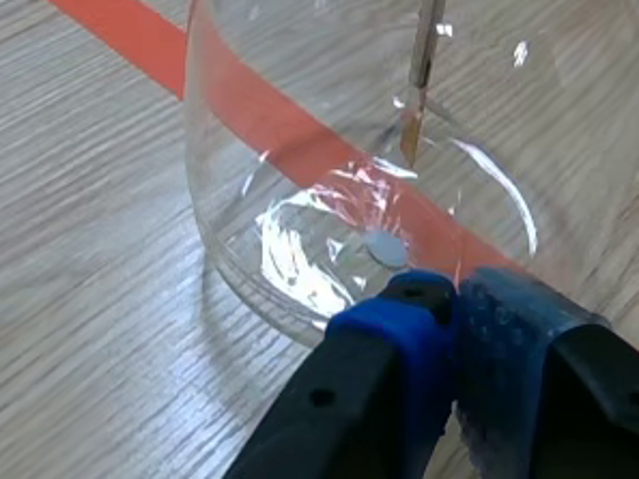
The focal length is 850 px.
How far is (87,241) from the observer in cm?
20.6

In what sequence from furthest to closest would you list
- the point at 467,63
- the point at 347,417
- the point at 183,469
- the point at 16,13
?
the point at 16,13 → the point at 183,469 → the point at 467,63 → the point at 347,417

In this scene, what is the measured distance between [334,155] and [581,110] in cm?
4.4

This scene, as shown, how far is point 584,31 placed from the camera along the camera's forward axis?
13.8 centimetres

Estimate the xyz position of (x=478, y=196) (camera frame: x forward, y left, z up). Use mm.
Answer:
(148, -28, 8)

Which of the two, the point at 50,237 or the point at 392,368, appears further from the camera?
the point at 50,237

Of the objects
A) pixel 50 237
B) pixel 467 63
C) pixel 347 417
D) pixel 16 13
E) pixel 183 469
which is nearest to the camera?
pixel 347 417

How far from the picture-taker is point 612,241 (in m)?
0.211

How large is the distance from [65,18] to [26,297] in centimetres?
10.3

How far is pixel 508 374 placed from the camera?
0.108 meters

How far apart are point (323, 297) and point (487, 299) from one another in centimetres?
4.2

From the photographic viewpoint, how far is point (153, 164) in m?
0.223

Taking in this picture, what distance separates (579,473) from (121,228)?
0.141 metres

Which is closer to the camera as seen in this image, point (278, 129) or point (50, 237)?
point (278, 129)

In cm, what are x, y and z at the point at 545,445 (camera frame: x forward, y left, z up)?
(10.3, -2.8, -2.6)

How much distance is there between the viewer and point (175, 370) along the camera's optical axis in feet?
0.603

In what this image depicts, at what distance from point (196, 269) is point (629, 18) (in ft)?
0.361

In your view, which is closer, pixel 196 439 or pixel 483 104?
pixel 483 104

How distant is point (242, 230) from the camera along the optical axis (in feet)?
0.514

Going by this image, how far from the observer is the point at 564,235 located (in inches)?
6.48

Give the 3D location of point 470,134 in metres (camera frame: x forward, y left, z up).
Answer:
(0.143, -0.026, 0.018)

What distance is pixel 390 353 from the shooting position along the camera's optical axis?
10.2 cm
